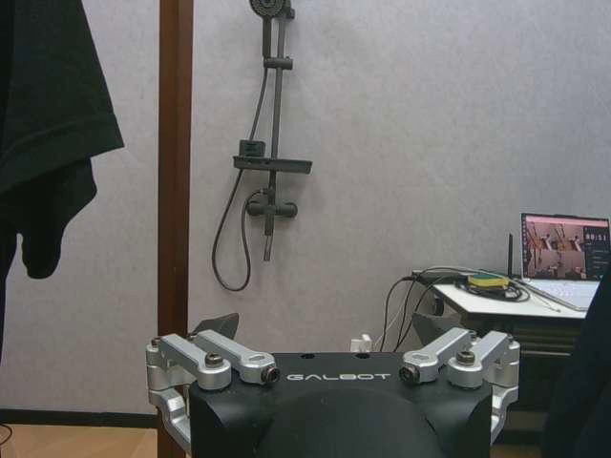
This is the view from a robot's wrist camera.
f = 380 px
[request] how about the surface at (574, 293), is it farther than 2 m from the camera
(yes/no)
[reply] No.
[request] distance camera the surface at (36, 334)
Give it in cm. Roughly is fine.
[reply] 151
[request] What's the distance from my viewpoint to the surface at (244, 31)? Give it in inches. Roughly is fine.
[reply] 55
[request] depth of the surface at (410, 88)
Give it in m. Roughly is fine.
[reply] 1.44
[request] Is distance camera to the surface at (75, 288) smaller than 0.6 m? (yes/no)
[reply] No.
